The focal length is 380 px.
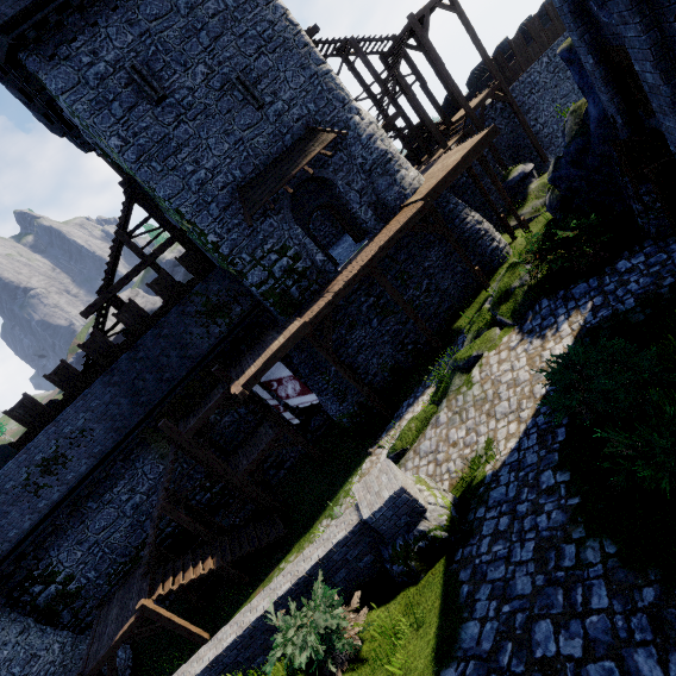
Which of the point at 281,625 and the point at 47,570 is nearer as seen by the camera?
the point at 281,625

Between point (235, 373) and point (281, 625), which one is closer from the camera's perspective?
point (281, 625)

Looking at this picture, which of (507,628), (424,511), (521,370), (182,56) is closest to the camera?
(507,628)

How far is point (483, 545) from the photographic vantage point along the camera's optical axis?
21.4ft

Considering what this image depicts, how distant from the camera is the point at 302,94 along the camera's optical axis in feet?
57.5

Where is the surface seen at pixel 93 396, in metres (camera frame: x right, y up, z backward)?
(-10.97, -2.66, -17.68)

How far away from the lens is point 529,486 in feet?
22.9

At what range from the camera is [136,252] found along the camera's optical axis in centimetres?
1932

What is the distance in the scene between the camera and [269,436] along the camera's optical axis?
1817cm

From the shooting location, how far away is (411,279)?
19.5 meters

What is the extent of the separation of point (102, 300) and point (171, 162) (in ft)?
24.1

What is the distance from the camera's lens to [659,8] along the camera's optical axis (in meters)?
4.70

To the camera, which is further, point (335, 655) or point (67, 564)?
point (67, 564)

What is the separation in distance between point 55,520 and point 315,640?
17854 mm

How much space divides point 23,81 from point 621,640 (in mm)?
23776

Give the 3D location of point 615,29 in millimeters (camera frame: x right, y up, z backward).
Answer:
(5006, 5545, -6669)

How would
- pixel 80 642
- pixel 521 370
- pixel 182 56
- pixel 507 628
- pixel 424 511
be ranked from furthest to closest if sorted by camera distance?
pixel 80 642 > pixel 182 56 > pixel 521 370 > pixel 424 511 > pixel 507 628

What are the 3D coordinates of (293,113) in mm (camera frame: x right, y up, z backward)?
(-1975, 10182, -17507)

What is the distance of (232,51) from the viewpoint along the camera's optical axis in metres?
16.5

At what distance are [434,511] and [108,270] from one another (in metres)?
18.6

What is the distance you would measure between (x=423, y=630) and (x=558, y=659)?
7.50 feet

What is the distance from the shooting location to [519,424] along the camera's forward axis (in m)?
8.86

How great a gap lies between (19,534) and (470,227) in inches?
990
